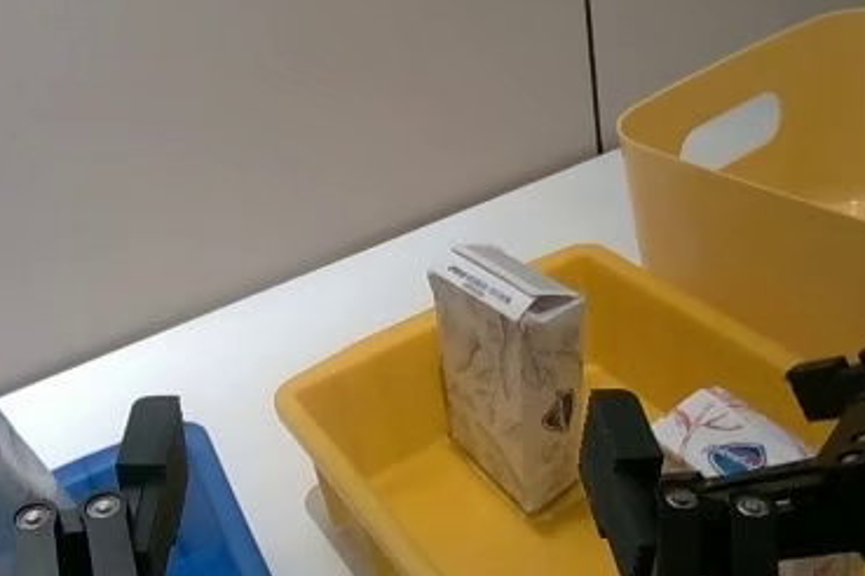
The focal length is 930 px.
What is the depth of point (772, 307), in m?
0.412
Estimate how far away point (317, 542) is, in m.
0.432
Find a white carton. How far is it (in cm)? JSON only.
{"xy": [507, 319], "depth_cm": 36.5}
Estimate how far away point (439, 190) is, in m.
0.660
